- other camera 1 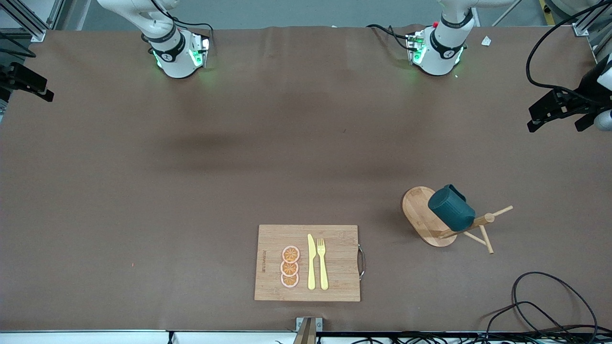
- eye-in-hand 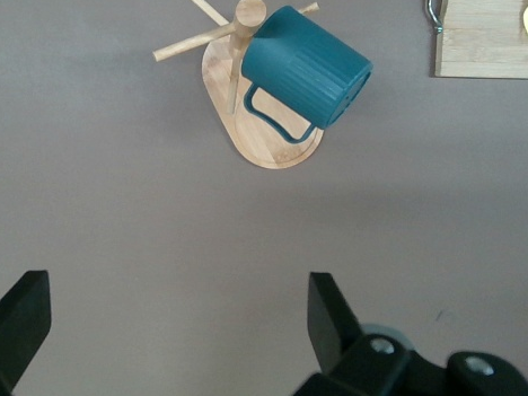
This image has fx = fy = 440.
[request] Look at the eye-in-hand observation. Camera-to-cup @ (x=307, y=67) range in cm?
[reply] 38.2 centimetres
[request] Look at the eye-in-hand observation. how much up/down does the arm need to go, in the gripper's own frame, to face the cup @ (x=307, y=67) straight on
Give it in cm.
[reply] 10.1 centimetres up
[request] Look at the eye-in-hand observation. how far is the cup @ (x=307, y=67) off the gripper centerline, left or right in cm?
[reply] 9.8 centimetres right
